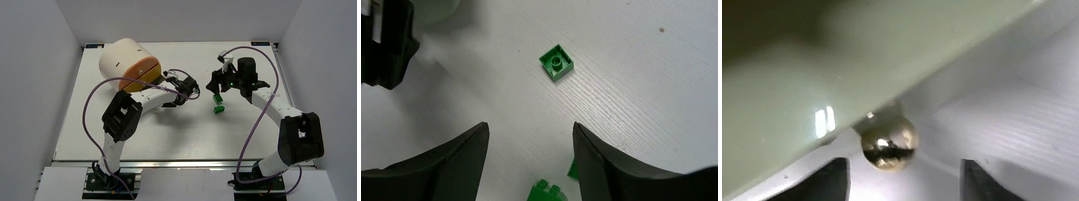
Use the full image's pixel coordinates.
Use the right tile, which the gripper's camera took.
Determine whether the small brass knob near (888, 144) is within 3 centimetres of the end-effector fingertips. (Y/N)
Y
